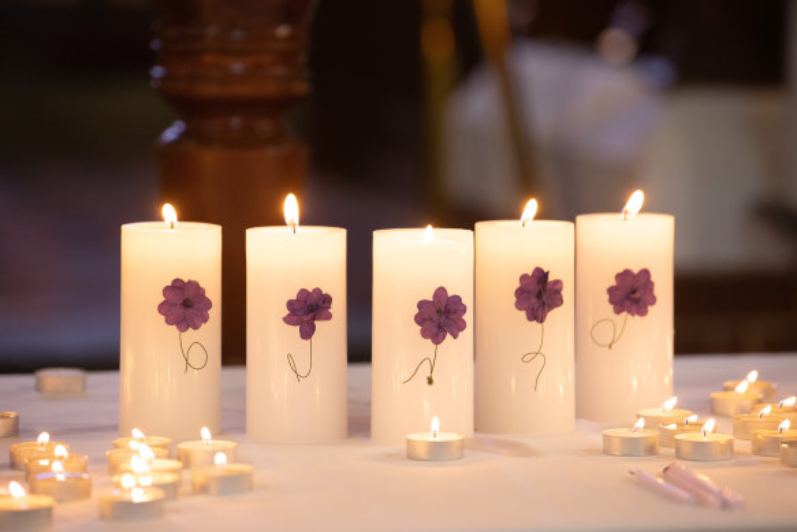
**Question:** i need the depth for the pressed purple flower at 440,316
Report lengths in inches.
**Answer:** It's roughly 57.5 inches from the lens.

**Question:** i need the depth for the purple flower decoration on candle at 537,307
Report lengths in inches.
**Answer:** It's roughly 59.3 inches from the lens.

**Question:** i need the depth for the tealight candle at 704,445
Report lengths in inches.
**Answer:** It's roughly 55.3 inches from the lens.

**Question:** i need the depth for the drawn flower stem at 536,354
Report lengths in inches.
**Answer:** It's roughly 59.5 inches from the lens.

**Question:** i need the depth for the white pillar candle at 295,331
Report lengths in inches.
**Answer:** It's roughly 57.7 inches from the lens.

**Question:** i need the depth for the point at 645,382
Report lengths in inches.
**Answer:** It's roughly 61.5 inches from the lens.

